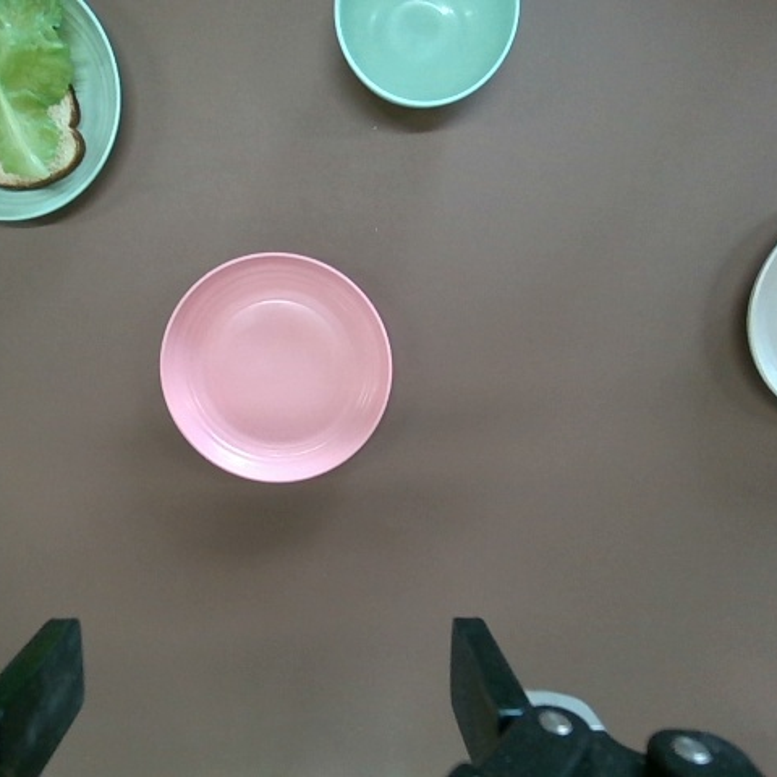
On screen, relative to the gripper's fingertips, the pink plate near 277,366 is higher.
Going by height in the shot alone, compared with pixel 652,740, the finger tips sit higher.
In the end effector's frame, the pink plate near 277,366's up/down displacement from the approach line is 2.1 in up.
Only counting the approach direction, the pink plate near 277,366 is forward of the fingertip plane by 15.7 in.
